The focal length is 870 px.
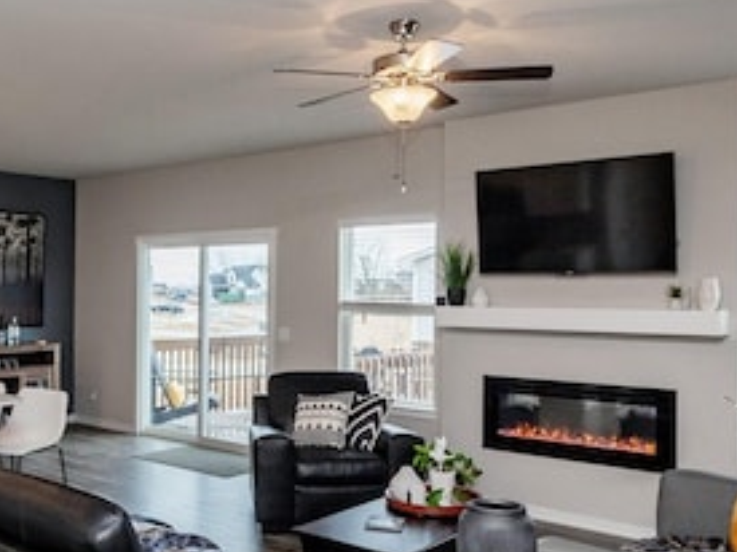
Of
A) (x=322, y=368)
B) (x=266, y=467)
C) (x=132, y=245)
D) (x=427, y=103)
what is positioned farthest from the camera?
(x=132, y=245)

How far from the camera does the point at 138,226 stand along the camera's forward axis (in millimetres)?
8672

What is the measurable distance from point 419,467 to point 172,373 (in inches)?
192

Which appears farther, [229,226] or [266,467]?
[229,226]

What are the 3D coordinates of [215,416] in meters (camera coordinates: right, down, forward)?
(-1.50, 1.37, 8.23)

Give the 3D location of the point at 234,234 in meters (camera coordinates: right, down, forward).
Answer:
(-1.25, -0.37, 7.93)

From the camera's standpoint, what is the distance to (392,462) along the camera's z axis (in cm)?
533

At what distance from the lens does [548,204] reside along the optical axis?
19.5ft

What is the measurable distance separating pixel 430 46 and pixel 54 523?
2.43 m

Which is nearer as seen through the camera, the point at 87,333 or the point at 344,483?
the point at 344,483

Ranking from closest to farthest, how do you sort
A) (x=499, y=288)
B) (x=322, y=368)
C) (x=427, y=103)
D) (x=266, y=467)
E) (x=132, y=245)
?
(x=427, y=103)
(x=266, y=467)
(x=499, y=288)
(x=322, y=368)
(x=132, y=245)

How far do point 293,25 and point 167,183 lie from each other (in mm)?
4628

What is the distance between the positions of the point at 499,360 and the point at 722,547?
2.77 m

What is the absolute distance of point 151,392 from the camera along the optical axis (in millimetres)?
8581

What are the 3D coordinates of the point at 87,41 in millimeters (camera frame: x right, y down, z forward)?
(-1409, -1164, 4254)

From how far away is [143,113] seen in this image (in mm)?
5947

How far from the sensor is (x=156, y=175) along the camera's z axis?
28.1 feet

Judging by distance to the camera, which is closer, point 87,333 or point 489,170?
point 489,170

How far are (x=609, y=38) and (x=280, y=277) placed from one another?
3.82 metres

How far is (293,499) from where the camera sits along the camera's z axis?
16.7 ft

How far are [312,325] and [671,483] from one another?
154 inches

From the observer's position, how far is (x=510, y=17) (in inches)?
163

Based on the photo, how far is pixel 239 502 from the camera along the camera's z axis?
5.93 metres
